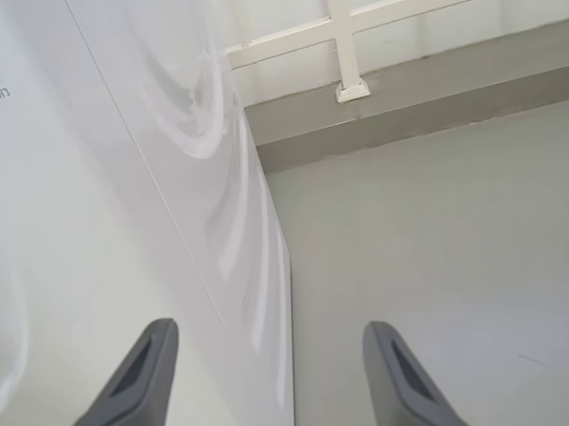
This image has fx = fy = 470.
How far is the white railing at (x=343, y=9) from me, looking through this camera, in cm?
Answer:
The white railing at (x=343, y=9) sits about 82.4 cm away.
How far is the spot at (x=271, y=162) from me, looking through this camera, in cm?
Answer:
The spot at (x=271, y=162) sits about 86.4 cm away.
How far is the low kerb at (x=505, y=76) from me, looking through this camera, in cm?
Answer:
The low kerb at (x=505, y=76) sits about 81.7 cm away.
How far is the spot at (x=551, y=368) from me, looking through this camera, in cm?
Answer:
The spot at (x=551, y=368) sits about 47.0 cm away.
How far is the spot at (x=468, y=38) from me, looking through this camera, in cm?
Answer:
The spot at (x=468, y=38) sits about 92.9 cm away.
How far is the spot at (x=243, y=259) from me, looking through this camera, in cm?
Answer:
The spot at (x=243, y=259) sits about 42.2 cm away.
